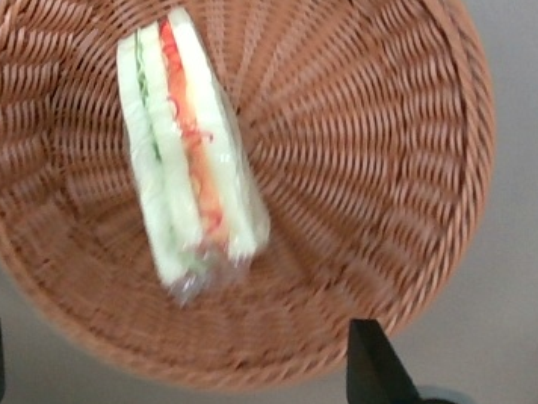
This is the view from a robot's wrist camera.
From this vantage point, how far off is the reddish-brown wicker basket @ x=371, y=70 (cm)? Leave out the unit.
35.4
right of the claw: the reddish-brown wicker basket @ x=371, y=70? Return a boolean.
true
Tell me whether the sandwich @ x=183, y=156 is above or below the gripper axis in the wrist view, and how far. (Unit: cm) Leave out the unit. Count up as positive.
+2.4
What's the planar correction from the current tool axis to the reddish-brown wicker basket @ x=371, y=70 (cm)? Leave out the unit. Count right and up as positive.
+10.2, +6.1
